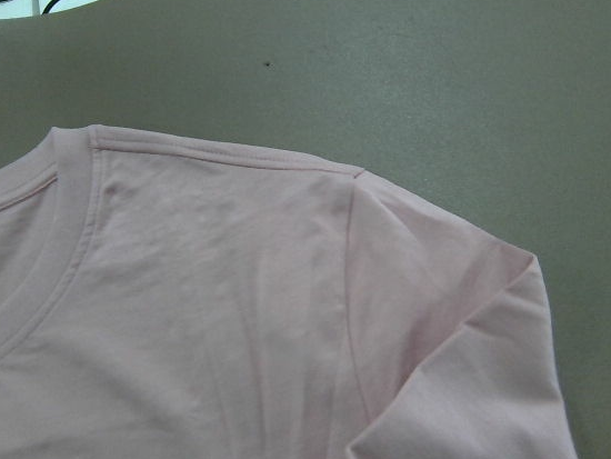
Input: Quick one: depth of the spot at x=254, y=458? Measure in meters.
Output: Approx. 0.196 m.
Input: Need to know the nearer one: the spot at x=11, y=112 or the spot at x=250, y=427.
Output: The spot at x=250, y=427.
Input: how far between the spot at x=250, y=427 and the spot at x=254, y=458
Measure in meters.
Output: Approx. 0.011 m.
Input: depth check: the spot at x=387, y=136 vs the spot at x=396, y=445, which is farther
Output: The spot at x=387, y=136.
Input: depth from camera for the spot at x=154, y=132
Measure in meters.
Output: Approx. 0.253 m.
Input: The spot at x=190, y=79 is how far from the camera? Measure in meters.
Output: Approx. 0.263 m.
